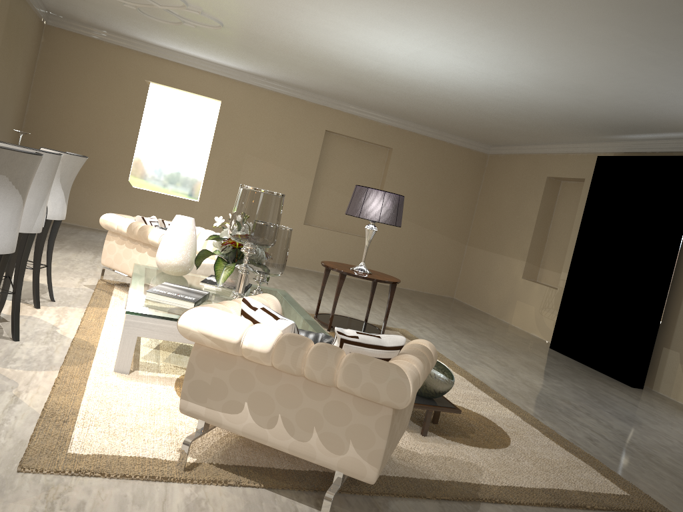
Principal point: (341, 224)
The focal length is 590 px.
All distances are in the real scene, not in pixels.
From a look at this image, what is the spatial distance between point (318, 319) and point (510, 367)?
5.48 ft

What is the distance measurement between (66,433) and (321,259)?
6.25 metres

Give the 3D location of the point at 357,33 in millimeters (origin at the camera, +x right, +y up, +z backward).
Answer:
(131, 1529, -4718)

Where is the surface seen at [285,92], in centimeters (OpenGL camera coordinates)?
(-74, 175, -784)

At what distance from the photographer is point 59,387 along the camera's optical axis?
2434 mm

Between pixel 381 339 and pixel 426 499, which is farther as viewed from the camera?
pixel 426 499

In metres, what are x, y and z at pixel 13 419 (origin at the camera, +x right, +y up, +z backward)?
(-1.17, -0.69, -2.11)

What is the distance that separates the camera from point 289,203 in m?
8.05

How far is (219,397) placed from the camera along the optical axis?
80.7 inches

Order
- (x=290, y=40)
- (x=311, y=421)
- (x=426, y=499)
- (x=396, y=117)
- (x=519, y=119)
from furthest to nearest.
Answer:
(x=396, y=117) > (x=519, y=119) > (x=290, y=40) > (x=426, y=499) > (x=311, y=421)

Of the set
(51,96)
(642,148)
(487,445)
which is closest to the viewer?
(487,445)

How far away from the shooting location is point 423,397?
9.71 feet

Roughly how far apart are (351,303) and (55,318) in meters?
3.43

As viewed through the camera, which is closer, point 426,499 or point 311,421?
point 311,421

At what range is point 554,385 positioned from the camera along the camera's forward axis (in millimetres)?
4669

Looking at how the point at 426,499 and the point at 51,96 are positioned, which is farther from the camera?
the point at 51,96

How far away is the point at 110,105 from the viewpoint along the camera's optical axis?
23.7ft

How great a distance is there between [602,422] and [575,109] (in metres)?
2.89

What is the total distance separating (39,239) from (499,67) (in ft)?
11.7

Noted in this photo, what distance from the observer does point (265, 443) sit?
79.0 inches

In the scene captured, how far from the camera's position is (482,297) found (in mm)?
8284

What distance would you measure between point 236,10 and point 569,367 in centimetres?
440

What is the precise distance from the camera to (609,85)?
4505 millimetres
